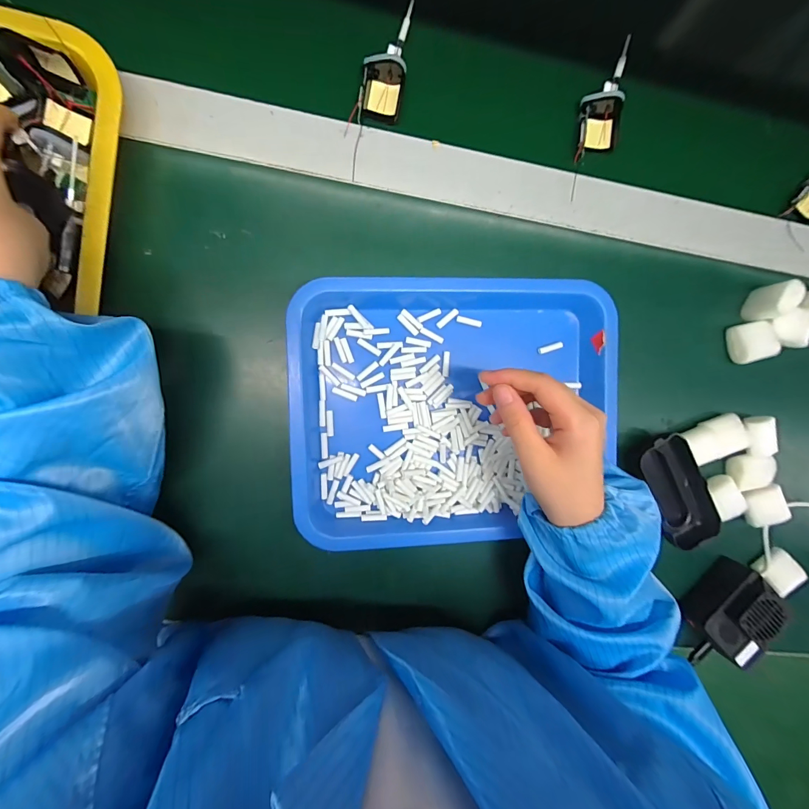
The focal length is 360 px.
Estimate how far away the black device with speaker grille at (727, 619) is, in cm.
35.2
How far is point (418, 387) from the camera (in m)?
0.307
